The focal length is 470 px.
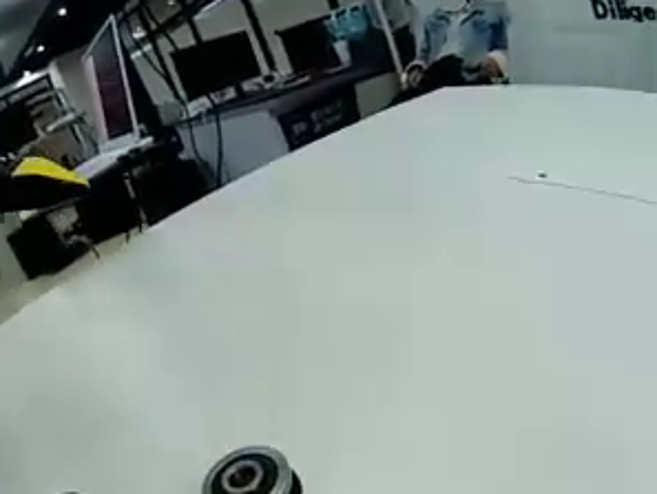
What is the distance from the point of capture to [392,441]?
205 millimetres

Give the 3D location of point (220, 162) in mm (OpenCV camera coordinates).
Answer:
(-531, -439, 2323)

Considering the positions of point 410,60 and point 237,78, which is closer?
point 410,60

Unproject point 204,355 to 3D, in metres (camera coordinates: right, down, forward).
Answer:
(-0.086, 0.076, 0.314)

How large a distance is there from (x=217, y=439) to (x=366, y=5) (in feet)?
9.070

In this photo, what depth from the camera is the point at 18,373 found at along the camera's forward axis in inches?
14.49

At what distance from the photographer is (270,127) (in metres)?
2.161

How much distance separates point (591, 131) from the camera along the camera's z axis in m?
0.577

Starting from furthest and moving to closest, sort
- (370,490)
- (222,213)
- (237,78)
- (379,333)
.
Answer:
1. (237,78)
2. (222,213)
3. (379,333)
4. (370,490)

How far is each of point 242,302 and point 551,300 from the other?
23.4 cm

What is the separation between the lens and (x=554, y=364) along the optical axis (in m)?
0.224

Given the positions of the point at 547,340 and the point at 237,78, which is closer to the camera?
the point at 547,340

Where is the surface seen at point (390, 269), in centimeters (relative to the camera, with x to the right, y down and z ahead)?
(4.7, 1.6, 35.6)

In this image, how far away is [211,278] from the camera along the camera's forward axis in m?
0.432

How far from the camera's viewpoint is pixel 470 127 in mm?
703

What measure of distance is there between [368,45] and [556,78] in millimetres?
1674

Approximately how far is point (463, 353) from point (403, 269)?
11.3 centimetres

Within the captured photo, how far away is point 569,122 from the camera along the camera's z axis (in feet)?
2.071

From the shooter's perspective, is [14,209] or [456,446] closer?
[456,446]

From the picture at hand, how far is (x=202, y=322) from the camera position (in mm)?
357

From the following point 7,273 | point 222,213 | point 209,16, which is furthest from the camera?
point 209,16

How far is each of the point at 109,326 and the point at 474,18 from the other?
212.4 centimetres

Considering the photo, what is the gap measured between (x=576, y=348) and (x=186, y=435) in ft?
0.742
